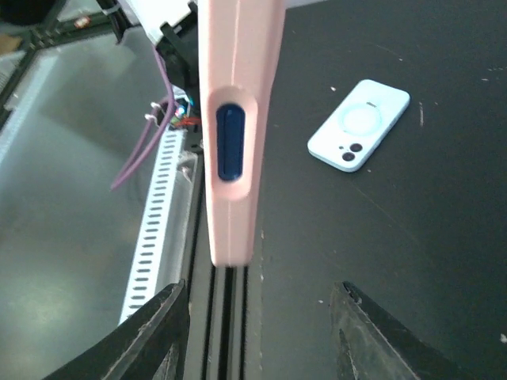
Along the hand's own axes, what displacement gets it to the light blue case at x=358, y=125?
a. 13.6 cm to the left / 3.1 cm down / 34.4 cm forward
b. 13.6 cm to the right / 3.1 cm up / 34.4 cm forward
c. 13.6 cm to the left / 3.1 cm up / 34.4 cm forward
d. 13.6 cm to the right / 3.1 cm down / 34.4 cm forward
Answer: d. 13.6 cm to the right / 3.1 cm down / 34.4 cm forward
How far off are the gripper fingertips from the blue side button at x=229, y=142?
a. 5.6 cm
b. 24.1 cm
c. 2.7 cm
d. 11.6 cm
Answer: a. 5.6 cm
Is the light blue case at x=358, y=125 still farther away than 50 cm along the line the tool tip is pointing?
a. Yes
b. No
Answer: b. No
